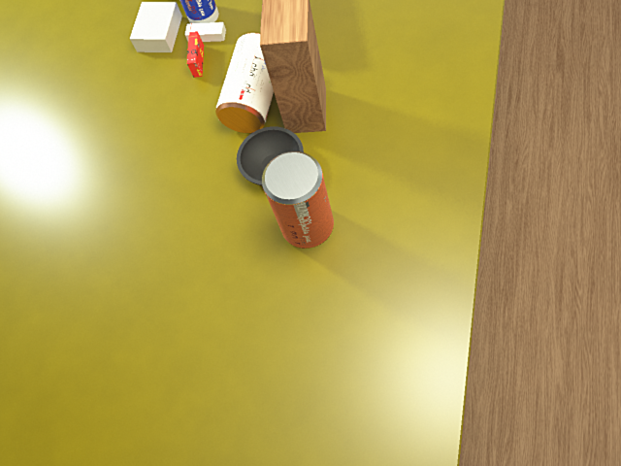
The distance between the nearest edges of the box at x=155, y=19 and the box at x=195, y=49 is 0.035 meters.
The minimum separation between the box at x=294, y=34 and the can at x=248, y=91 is 0.011 meters.
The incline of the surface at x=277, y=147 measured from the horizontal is 33 deg.
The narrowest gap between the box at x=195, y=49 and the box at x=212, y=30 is 0.007 meters.
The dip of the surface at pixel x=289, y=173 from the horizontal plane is 0 deg.
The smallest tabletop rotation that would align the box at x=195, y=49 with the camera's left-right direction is 88 deg.
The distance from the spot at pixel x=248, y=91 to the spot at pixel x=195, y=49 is 0.143 meters.
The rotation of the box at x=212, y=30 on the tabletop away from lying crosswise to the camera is 4 deg.
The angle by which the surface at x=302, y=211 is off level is 90 deg.
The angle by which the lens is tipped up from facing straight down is 27 deg.
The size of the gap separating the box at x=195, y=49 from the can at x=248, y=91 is 0.055 meters.
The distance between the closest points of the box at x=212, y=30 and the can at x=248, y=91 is 0.058 meters.
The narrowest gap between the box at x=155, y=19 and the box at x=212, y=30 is 0.021 meters.
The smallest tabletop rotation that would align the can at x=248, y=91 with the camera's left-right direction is 78 deg.
